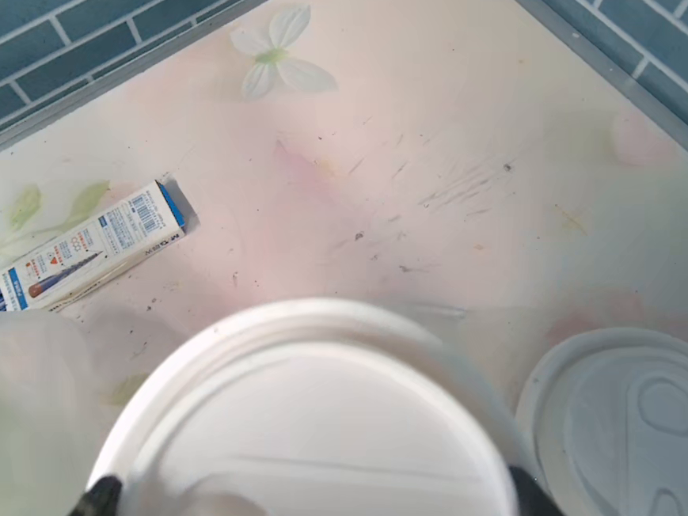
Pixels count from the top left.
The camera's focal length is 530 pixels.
> Could you estimate how far pixel (319, 49) is from the camera?
49 cm.
> Pixel (587, 383) is how far from pixel (319, 49)?
37 cm.
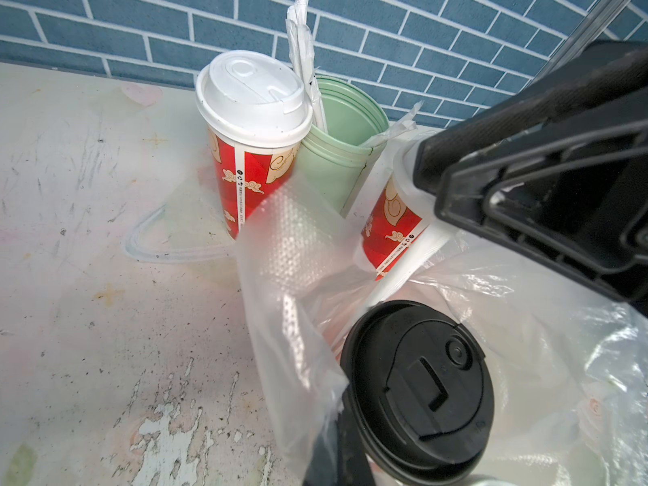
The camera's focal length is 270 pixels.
> Could you estimate how far pixel (176, 78) is from the camera?
48 cm.
> Pixel (176, 78) is how far from pixel (84, 386)?
44 cm.
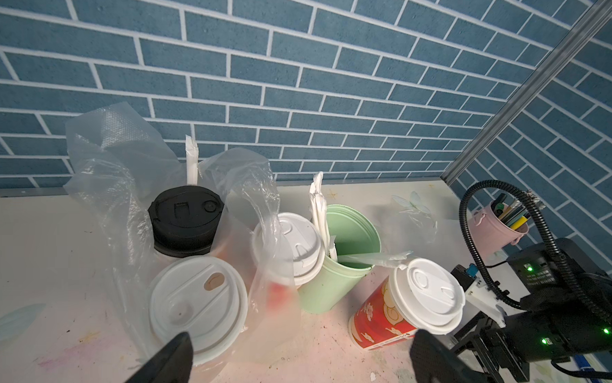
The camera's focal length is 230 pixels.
> Could you estimate how far pixel (440, 300) is from the camera?
26 cm.
> Pixel (440, 300) is how far from pixel (484, 146)?
68 cm.
